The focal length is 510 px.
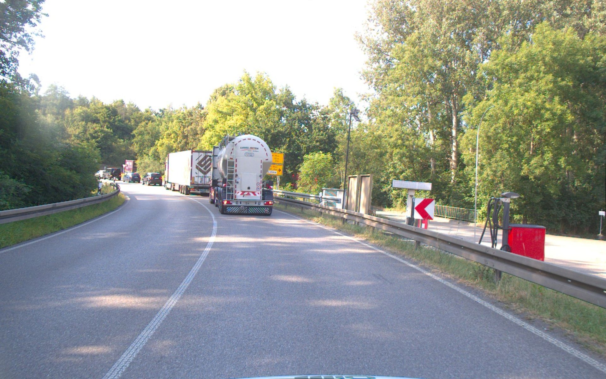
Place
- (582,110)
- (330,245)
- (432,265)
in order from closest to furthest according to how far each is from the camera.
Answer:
(432,265)
(330,245)
(582,110)

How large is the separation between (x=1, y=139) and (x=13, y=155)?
1.11m

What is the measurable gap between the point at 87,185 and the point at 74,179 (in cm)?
262

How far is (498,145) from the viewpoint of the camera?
38719mm

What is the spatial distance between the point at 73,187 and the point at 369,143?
2250 centimetres

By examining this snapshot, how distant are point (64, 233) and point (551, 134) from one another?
35.0 metres

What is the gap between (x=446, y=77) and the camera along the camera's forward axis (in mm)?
49340

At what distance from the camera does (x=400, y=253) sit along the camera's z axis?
11768 millimetres

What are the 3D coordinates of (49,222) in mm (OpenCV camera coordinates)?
(-7718, 1026, 15226)

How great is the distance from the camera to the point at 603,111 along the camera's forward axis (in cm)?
3832

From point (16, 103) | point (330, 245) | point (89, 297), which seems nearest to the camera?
point (89, 297)

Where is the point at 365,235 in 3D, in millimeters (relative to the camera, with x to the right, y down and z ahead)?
(1771, 1434, 15719)

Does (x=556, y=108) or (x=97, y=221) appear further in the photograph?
(x=556, y=108)

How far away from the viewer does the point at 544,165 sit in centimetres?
3705

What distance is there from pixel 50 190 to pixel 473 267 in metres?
18.3

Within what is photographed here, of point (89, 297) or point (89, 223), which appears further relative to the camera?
point (89, 223)

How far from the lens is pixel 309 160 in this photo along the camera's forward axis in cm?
4492

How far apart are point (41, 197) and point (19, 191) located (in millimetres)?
4041

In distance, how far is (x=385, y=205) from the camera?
57330 mm

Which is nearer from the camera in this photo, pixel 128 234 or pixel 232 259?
pixel 232 259

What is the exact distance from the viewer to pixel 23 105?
1900 cm

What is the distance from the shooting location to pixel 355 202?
73.0ft

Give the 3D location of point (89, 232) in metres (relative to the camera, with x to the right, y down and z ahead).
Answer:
(-6.42, 1.29, 14.97)
